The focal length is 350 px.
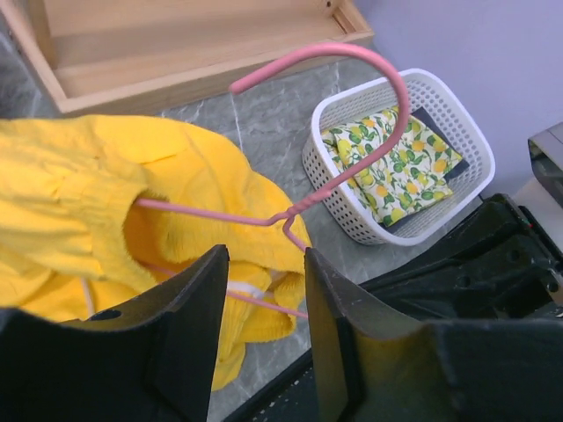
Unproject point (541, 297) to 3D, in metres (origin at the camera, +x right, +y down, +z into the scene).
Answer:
(0.159, 0.052, 0.208)

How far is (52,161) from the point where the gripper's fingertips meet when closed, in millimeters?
149

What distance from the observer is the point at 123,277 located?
0.213 m

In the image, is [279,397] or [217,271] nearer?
[217,271]

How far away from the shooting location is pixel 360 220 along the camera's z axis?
1.521 feet

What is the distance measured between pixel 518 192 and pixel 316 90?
447 mm

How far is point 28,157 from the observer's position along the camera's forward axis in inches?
8.00

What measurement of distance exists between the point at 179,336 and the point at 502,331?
69 millimetres

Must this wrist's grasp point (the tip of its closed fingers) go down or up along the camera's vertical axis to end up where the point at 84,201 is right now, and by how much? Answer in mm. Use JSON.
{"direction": "up", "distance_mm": 24}

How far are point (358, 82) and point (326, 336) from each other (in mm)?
664

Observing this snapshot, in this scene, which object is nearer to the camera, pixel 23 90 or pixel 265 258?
pixel 265 258

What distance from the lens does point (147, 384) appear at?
6.3 cm

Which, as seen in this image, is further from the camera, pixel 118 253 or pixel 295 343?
pixel 295 343

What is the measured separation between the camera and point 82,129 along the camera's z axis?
30.9cm

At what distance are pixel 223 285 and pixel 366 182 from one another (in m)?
0.413

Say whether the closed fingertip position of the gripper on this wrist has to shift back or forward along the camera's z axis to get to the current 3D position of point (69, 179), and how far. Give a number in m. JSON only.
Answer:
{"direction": "forward", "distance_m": 0.043}

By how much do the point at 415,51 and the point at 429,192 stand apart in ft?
1.107

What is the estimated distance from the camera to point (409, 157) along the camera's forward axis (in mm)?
601

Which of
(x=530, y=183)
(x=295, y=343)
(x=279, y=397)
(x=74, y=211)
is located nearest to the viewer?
(x=74, y=211)

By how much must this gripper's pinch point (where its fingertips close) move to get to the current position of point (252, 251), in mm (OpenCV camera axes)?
(-20, 16, 161)

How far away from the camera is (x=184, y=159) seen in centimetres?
35.0

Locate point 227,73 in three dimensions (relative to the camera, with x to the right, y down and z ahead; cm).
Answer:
(-7.4, -19.7, 48.3)

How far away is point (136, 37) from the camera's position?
491 millimetres

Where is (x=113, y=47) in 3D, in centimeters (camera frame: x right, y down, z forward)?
(-23.0, -23.0, 47.0)

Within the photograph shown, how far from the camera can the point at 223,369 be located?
35.9 cm

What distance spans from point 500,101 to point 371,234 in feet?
1.364

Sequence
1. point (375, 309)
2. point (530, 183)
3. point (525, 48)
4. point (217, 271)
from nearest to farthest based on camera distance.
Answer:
point (375, 309) < point (217, 271) < point (530, 183) < point (525, 48)
